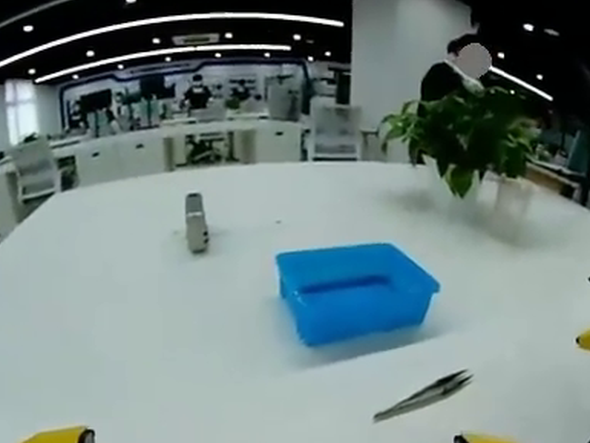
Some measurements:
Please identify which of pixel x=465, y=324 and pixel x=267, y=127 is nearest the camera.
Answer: pixel x=465, y=324
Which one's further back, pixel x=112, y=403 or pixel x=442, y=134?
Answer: pixel x=442, y=134
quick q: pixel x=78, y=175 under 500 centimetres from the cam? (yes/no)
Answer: yes
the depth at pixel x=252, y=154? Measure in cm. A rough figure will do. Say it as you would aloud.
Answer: two hundred ninety centimetres
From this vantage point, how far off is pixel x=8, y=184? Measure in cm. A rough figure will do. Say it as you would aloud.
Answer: two hundred six centimetres
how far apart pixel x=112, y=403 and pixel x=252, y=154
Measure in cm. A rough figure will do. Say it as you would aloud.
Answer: two hundred seventy-nine centimetres
